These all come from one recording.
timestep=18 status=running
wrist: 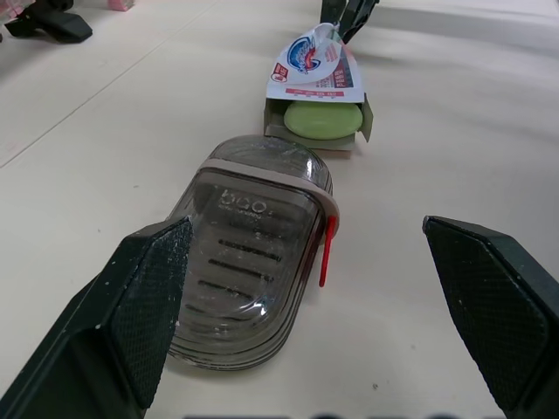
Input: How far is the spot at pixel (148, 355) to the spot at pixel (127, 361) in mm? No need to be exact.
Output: Approximately 8 millimeters.
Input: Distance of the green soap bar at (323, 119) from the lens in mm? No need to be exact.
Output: It's about 208 millimeters away.
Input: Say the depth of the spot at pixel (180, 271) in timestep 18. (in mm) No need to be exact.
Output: Maybe 88 millimeters.
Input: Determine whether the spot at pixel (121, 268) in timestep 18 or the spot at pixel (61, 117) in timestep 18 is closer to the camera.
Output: the spot at pixel (121, 268) in timestep 18
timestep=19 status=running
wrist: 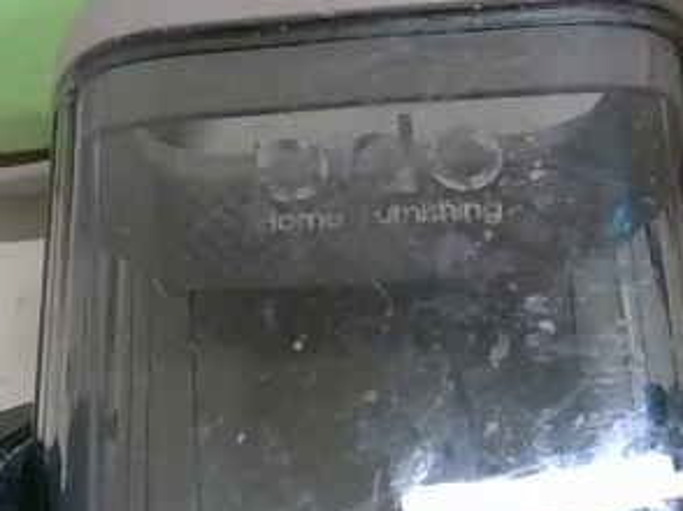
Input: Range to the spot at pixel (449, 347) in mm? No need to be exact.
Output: Estimated at 80 millimeters.
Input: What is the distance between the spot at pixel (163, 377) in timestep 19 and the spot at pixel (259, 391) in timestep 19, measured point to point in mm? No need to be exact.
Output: I get 8 millimeters.
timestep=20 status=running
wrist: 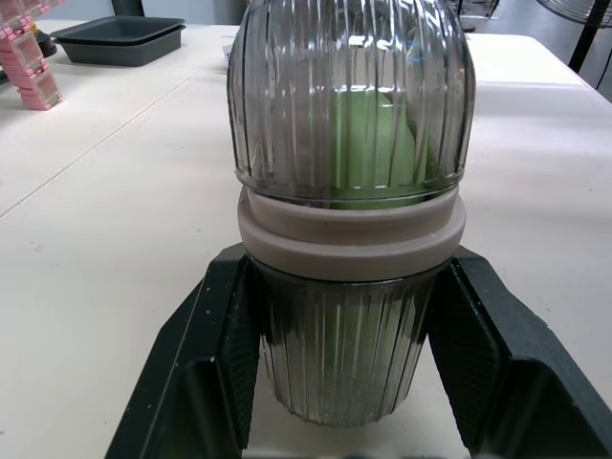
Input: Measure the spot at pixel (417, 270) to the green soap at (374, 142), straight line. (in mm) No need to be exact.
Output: It comes to 24 millimeters.
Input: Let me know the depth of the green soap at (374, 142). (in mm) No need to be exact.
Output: About 60 millimeters.
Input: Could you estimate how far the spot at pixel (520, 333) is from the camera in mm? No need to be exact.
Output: 60 millimeters or so.
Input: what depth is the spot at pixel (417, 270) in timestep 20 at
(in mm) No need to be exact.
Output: The spot at pixel (417, 270) in timestep 20 sits about 66 millimeters away.
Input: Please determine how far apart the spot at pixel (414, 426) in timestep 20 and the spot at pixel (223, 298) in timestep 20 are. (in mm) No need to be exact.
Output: 57 millimeters or so.
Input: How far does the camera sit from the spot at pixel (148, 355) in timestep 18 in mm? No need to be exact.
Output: It's 69 millimeters away.
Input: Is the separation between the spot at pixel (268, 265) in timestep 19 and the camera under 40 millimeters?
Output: no
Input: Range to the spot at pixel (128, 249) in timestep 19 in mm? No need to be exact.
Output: I'd say 83 millimeters.
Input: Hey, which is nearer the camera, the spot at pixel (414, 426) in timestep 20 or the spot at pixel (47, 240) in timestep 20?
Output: The spot at pixel (414, 426) in timestep 20 is nearer.
